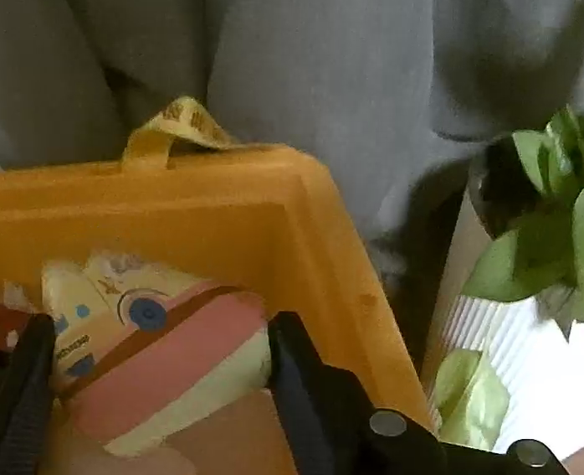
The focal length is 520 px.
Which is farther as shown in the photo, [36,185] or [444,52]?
[444,52]

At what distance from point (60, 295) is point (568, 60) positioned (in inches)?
11.87

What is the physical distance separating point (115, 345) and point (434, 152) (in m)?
0.295

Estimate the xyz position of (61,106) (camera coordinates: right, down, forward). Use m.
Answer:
(-0.115, -0.066, 0.237)

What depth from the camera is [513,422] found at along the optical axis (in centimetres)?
20.8

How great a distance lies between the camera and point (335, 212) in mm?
212

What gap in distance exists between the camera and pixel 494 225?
0.628ft

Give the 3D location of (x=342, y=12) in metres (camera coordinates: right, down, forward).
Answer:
(0.024, -0.088, 0.195)

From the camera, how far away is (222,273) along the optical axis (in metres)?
0.258

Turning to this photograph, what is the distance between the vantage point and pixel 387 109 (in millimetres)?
245

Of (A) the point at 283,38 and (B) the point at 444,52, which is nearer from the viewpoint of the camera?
(A) the point at 283,38

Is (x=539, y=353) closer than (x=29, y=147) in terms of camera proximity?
Yes

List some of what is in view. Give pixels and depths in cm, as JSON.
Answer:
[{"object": "striped plush", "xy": [179, 387], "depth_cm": 9.9}]

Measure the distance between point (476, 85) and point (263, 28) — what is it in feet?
0.577

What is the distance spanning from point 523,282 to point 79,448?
0.224 meters

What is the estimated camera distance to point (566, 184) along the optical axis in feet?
0.626

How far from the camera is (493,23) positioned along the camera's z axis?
27.5cm

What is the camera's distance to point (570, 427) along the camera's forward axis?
200 millimetres
